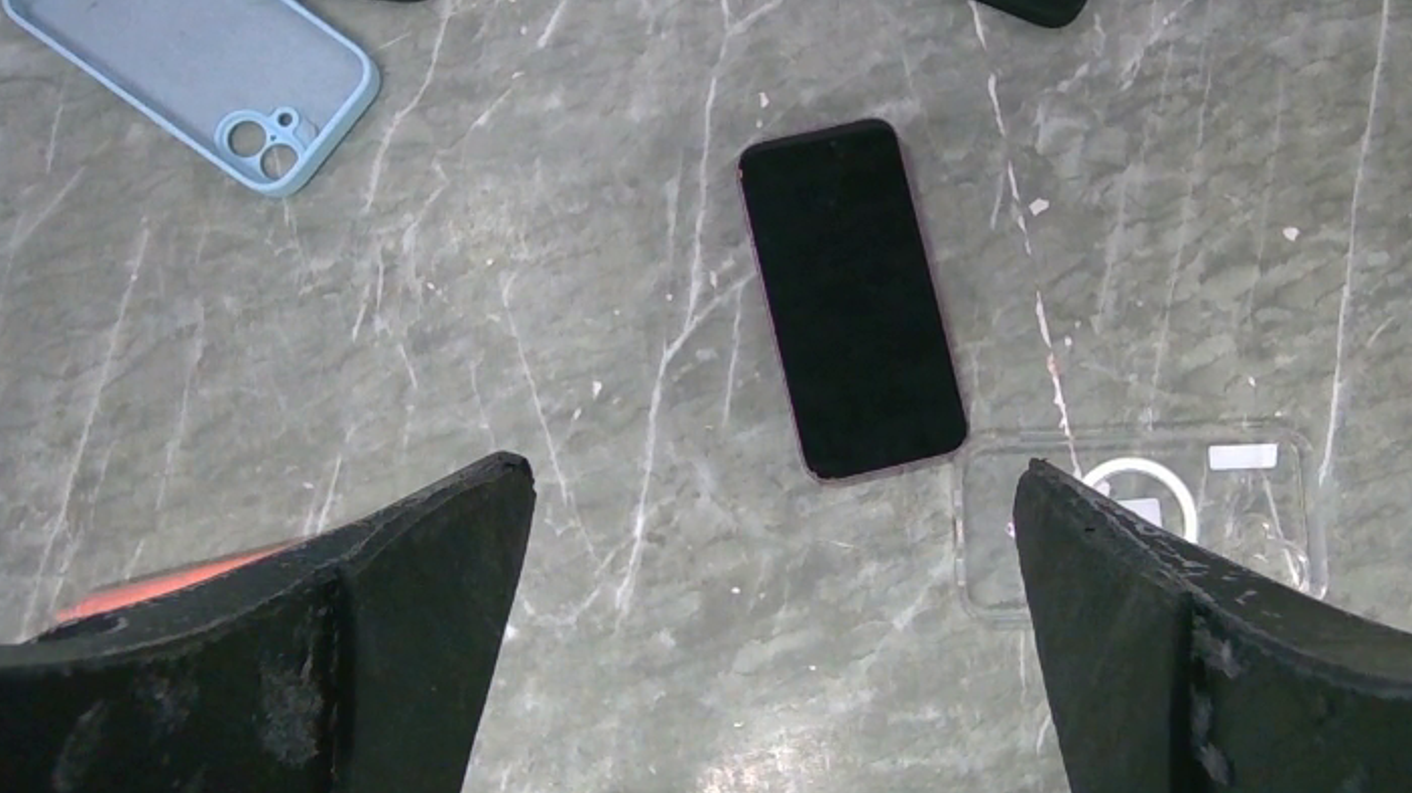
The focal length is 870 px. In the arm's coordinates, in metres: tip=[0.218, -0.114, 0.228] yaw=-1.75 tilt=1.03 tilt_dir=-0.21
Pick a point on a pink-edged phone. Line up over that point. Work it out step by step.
Pink-edged phone: at (852, 299)
Spot straight below the gripper: (765, 484)
Error right in the image ≈ 0.036 m
Error up in the image ≈ 0.077 m
Image right, in the arm's axes = (cos(yaw), sin(yaw)) = (cos(-1.75), sin(-1.75)) = (-0.178, -0.984)
Image up, in the arm's axes = (-sin(yaw), cos(yaw)) = (0.984, -0.178)
Move = error right × image right + error up × image up = 0.036 × (-0.178, -0.984) + 0.077 × (0.984, -0.178) = (0.069, -0.049) m
New position = tip + move = (0.218, -0.114) + (0.069, -0.049) = (0.287, -0.163) m
Length of the move = √(0.069² + (-0.049)²) = 0.085 m
Lined up before the move (within 0.02 m)? 0.085 ≥ 0.02, so no
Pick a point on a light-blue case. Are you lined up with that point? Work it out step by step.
Light-blue case: at (190, 37)
Spot straight below the gripper: (765, 484)
Error right in the image ≈ -0.255 m
Error up in the image ≈ 0.193 m
Image right, in the arm's axes = (cos(yaw), sin(yaw)) = (cos(-1.75), sin(-1.75)) = (-0.178, -0.984)
Image up, in the arm's axes = (-sin(yaw), cos(yaw)) = (0.984, -0.178)
Move = error right × image right + error up × image up = -0.255 × (-0.178, -0.984) + 0.193 × (0.984, -0.178) = (0.235, 0.217) m
New position = tip + move = (0.218, -0.114) + (0.235, 0.217) = (0.453, 0.103) m
Length of the move = √(0.235² + 0.217²) = 0.320 m
Lined up (within 0.02 m)? 0.320 ≥ 0.02, so no
